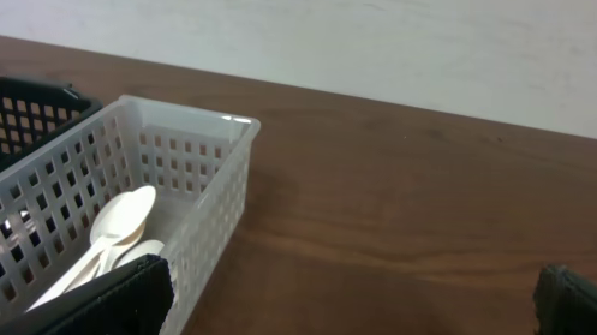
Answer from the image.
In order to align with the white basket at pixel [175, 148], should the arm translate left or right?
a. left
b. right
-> a. left
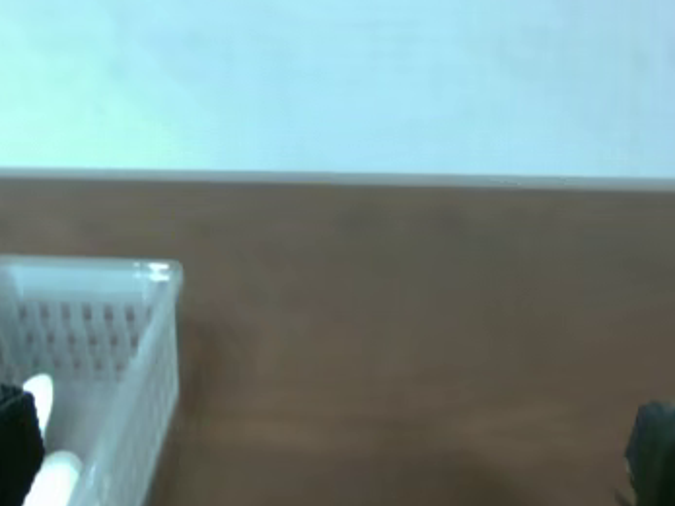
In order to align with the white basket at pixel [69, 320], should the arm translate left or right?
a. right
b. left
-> b. left
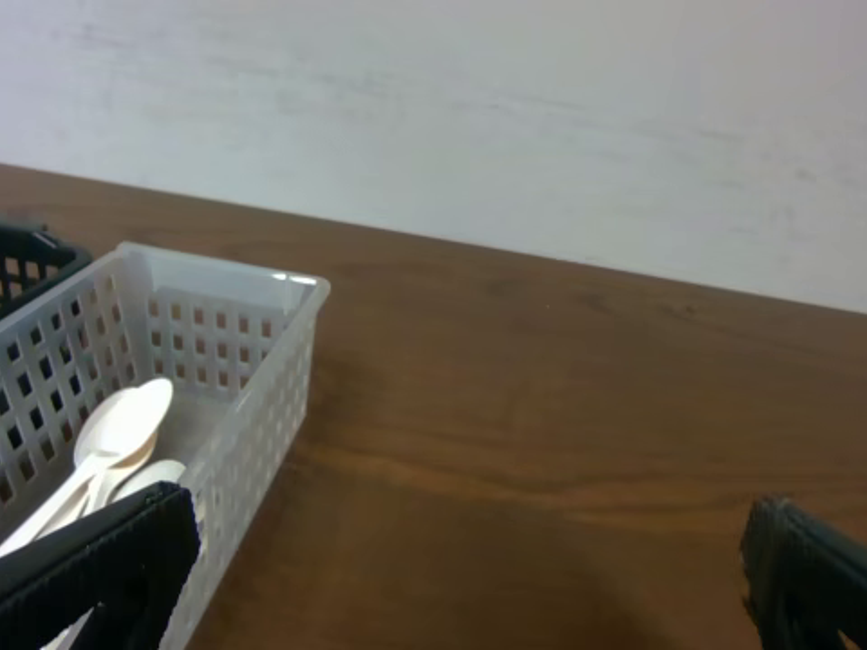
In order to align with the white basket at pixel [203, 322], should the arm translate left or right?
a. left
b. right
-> a. left
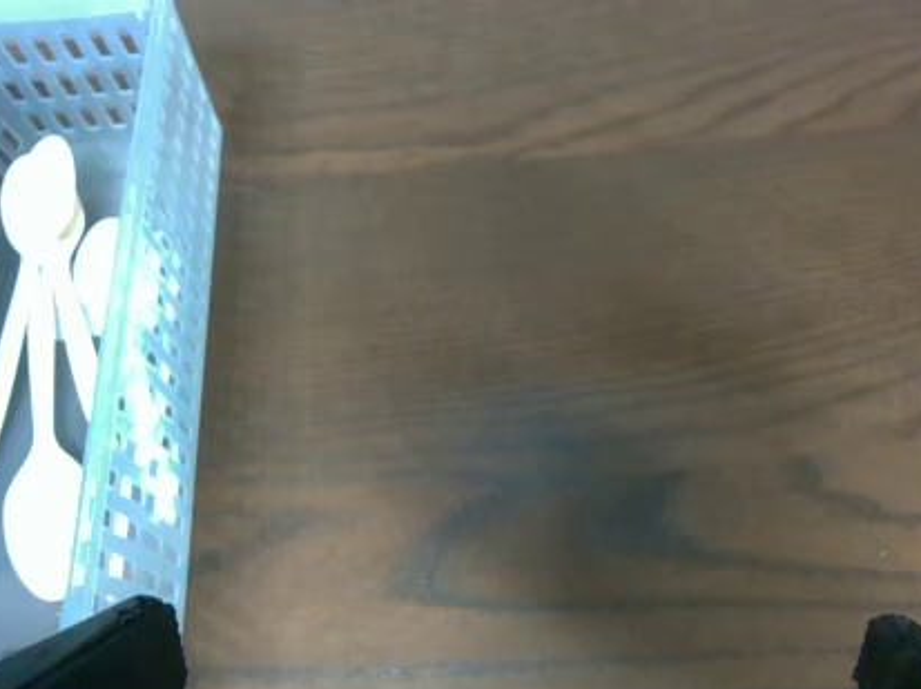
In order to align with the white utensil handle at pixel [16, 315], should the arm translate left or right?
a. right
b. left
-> b. left
